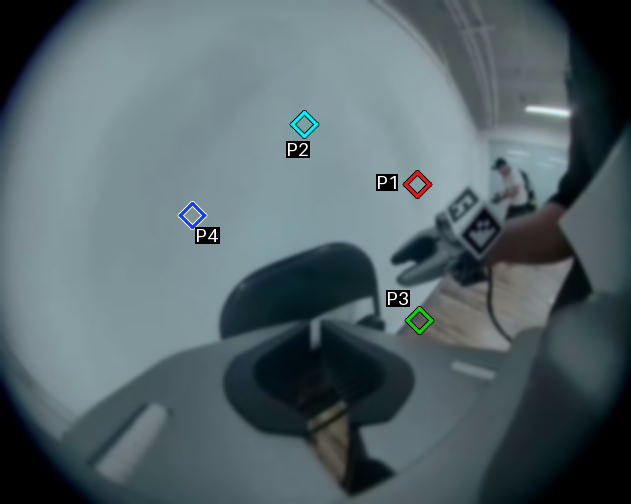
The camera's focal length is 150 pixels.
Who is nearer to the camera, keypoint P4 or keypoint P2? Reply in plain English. Keypoint P4.
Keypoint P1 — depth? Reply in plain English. Roughly 54.4 cm.
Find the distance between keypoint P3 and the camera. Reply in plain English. Keypoint P3 sits about 99.6 cm away.
